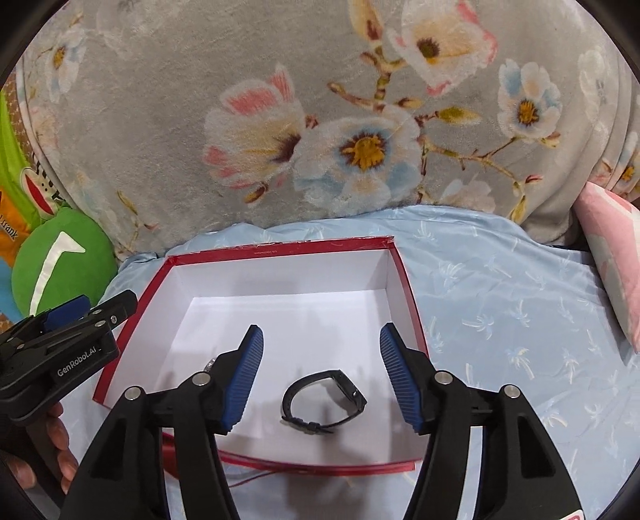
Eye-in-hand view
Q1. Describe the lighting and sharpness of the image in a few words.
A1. Bright, soft light; mostly sharp

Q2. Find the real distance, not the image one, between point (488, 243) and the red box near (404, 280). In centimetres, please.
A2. Approx. 23.1cm.

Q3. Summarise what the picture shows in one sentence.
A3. A black gripper with blue ridged finger pads is held over an open white box with red edges containing a black wristband, on a pale blue patterned sheet with a grey floral fabric behind.

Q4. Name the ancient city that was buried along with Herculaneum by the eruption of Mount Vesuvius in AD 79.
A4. The city was Pompeii.

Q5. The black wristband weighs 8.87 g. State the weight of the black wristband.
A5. 8.87 g

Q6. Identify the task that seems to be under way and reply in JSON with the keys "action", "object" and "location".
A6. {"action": "picking up or placing", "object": "black wristband", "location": "open white box with red edges"}

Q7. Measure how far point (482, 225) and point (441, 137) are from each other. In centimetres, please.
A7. Approx. 17.4cm.

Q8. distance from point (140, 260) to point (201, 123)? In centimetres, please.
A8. Approx. 39.9cm.

